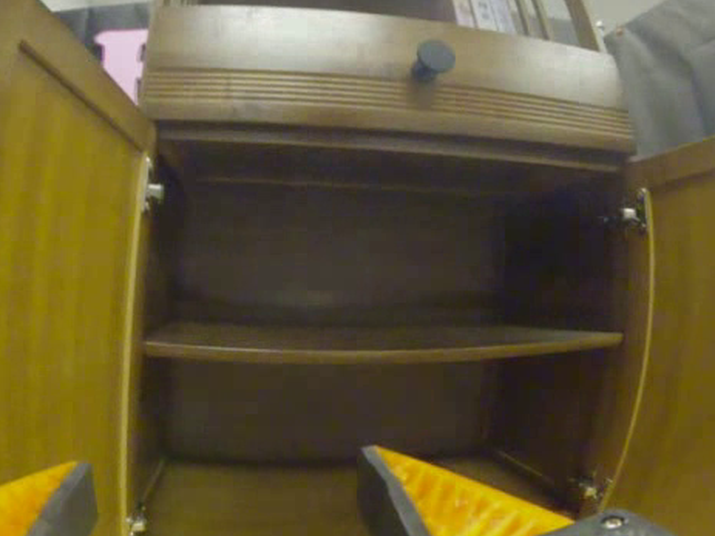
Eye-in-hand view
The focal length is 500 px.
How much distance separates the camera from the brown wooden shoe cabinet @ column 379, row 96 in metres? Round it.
0.32 m
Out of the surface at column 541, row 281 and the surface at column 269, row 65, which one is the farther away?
the surface at column 541, row 281
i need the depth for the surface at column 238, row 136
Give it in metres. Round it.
0.31 m
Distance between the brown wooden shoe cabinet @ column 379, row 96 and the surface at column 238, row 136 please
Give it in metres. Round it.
0.10 m
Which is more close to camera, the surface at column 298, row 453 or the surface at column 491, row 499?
the surface at column 491, row 499
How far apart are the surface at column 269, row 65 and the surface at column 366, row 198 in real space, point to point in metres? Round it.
0.26 m
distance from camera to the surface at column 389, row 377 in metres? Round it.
0.57 m
